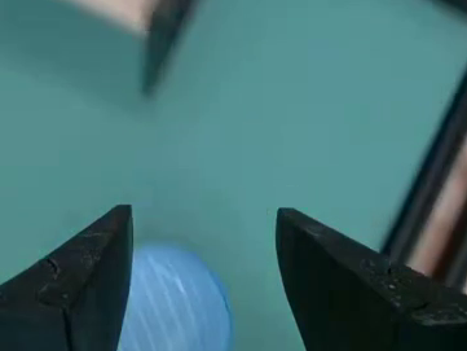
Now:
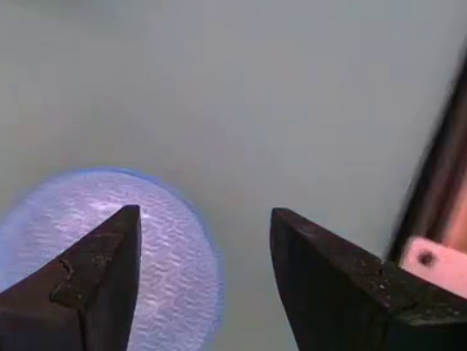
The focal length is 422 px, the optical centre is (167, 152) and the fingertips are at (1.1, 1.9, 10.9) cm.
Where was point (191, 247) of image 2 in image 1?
[206, 301]
